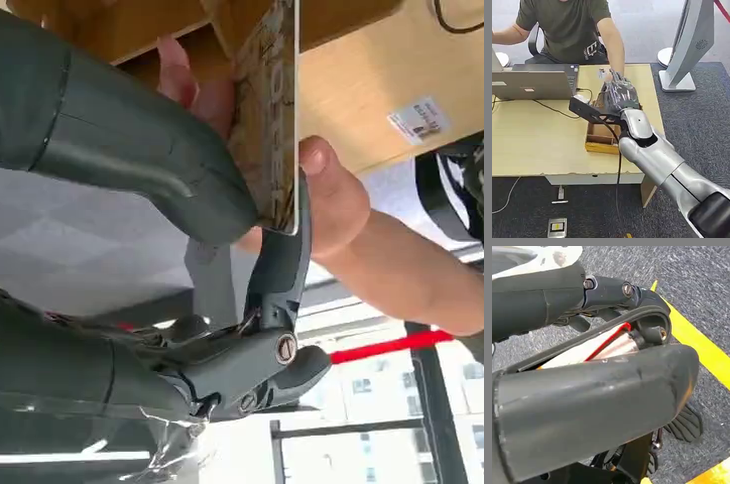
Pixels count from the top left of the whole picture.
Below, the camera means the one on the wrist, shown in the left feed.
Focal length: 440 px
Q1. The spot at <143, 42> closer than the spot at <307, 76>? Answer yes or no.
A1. yes

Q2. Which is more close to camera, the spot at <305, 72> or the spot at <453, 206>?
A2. spot at <305, 72>

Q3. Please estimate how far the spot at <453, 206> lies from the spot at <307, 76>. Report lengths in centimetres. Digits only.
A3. 60.2

